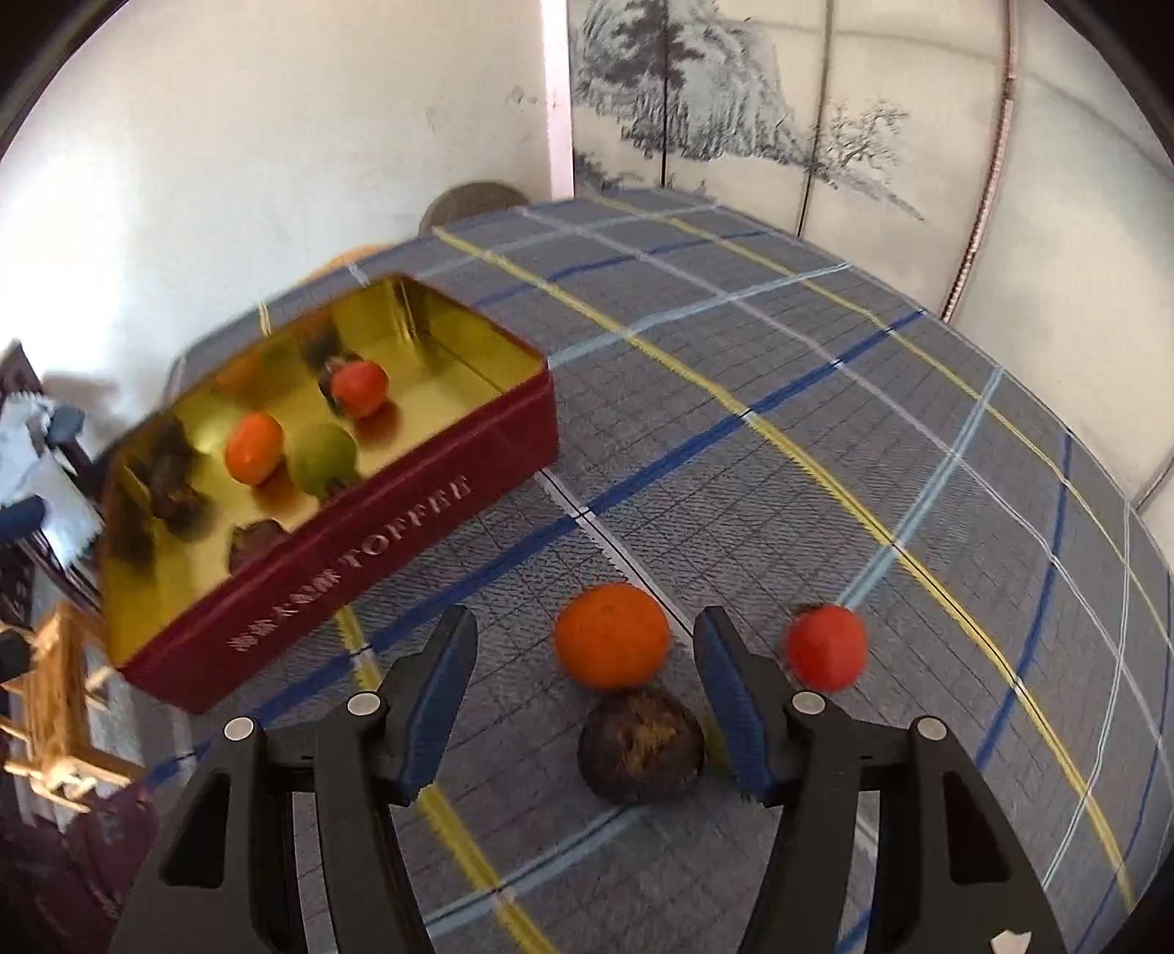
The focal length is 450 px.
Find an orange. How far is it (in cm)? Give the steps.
Position in the image: (613, 630)
Endpoints: (555, 643), (668, 630)
Span in the image = sqrt((668 - 555)**2 + (643 - 630)**2) = 114 px
Physical span ~ 3.6 cm
Distance = focal length * physical span / span in the image = 450 * 3.6 / 114 = 14.2 cm
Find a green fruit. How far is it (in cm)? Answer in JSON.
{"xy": [323, 455], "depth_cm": 18.7}
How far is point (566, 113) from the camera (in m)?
1.227
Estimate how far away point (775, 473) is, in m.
0.208
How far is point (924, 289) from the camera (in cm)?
57.2
